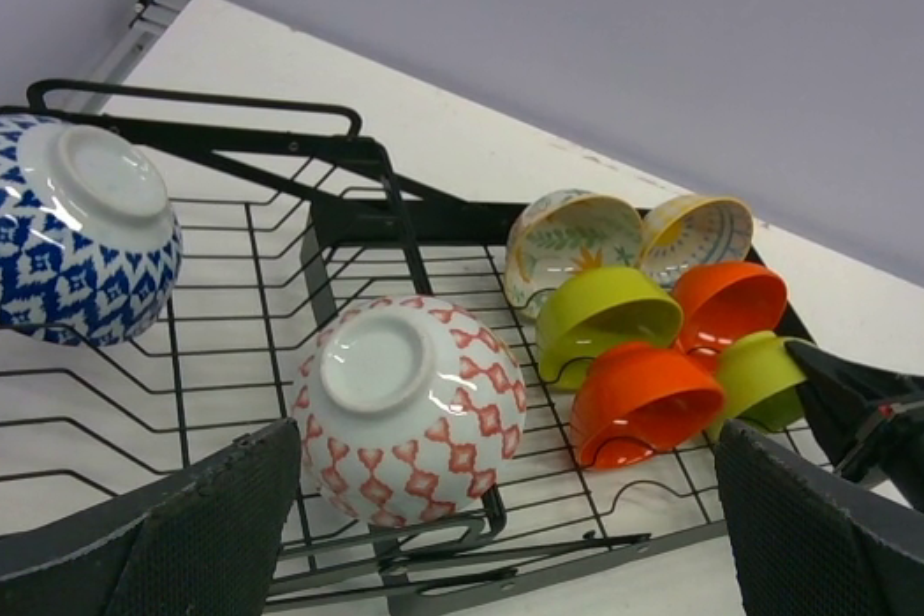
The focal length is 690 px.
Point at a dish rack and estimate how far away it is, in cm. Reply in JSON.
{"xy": [74, 426], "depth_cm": 38.0}
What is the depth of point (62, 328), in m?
0.285
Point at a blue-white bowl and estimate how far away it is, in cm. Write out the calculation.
Location: (71, 226)
Endpoints: (72, 125), (72, 342)
Apparent span = 342 - 125 = 217 px
True span: about 9.2 cm
Depth = focal length * true span / apparent span = 690 * 9.2 / 217 = 29.3 cm
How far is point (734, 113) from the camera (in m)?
0.732
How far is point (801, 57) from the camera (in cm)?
67.9
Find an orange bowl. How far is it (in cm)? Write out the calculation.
Location: (645, 400)
Endpoints: (571, 426), (707, 372)
Apparent span = sqrt((707 - 571)^2 + (426 - 372)^2) = 146 px
True span: about 9.6 cm
Depth = focal length * true span / apparent span = 690 * 9.6 / 146 = 45.4 cm
